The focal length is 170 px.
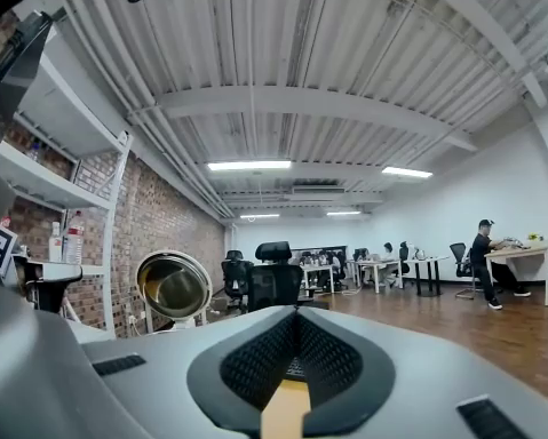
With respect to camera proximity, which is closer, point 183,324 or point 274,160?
point 183,324

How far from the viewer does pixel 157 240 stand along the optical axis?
2.377 m

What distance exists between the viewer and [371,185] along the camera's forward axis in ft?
13.466

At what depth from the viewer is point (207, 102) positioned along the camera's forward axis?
1615 mm

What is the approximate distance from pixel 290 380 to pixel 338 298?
3461mm

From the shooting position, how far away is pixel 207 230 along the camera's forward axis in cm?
452.4

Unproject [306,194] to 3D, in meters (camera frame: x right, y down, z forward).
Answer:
(0.757, -0.593, 4.051)

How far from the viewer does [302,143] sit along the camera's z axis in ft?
8.866

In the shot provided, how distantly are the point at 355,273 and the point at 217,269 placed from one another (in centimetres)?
418.7

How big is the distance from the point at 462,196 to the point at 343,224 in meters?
3.099

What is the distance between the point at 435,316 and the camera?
1511 mm

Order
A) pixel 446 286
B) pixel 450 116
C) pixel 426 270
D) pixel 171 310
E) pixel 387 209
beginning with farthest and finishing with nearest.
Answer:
1. pixel 387 209
2. pixel 426 270
3. pixel 446 286
4. pixel 450 116
5. pixel 171 310

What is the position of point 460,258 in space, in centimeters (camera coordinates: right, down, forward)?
(306.2, 67.3, 184.5)

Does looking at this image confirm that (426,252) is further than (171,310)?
Yes

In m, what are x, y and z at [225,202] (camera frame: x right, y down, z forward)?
(-1.304, -0.446, 4.672)

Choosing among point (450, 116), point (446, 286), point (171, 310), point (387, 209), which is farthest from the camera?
point (387, 209)

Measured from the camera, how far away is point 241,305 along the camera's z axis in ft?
10.762

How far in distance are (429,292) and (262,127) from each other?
4.239 metres

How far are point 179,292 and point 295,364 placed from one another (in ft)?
1.263

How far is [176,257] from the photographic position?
25.5 centimetres

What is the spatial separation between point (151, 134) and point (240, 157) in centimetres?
156.3

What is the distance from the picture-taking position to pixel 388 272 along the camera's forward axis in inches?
139.64

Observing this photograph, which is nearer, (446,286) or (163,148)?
(163,148)
